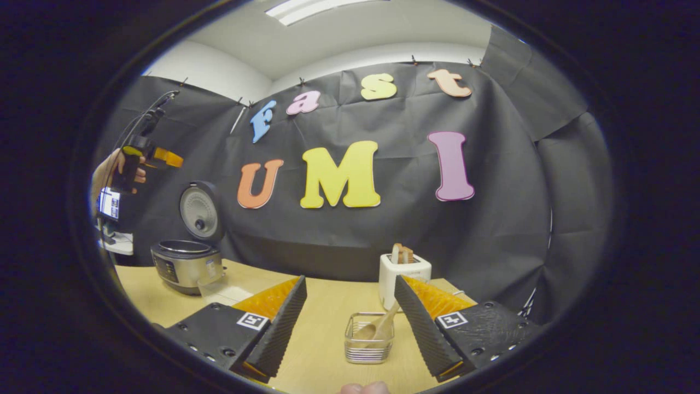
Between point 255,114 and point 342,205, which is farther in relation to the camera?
point 255,114

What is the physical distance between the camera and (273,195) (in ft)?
2.943

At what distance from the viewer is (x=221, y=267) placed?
489 mm

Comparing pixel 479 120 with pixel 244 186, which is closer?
pixel 479 120

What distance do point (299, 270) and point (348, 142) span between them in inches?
28.81

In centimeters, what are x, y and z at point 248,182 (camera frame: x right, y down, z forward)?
(-61.9, -22.0, 98.2)

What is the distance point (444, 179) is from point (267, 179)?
887 mm

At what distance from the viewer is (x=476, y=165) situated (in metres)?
0.580

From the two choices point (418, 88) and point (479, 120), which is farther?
point (418, 88)

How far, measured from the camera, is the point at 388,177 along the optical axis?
2.333 ft

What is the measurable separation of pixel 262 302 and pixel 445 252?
71.6 centimetres

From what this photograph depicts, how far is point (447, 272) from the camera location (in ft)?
2.090

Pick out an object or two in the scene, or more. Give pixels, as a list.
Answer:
- wire chopstick holder [368,346]
- worktop [323,349]

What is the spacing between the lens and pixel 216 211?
515mm

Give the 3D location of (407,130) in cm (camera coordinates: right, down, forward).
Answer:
(26.9, -42.3, 69.9)

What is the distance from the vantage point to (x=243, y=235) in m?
0.938

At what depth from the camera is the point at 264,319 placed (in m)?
0.071

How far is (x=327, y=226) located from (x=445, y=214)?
49.5 centimetres
